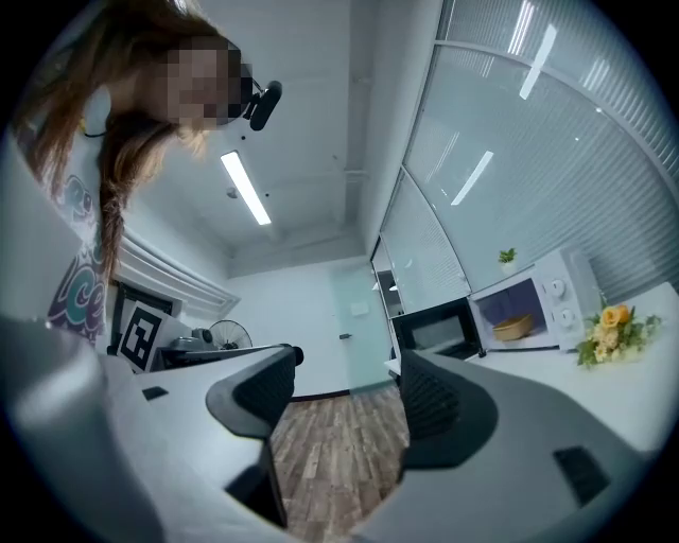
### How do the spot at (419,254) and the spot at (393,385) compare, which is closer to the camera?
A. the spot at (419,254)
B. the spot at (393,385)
A

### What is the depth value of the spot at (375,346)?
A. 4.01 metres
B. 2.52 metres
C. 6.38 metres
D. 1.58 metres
B

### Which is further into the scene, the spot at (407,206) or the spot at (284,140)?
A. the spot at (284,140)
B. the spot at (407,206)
A

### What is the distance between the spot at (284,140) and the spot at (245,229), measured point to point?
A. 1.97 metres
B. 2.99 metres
A

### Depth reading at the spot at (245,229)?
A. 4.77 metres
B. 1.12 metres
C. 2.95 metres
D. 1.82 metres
C

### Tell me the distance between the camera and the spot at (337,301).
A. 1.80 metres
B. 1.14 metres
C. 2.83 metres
C

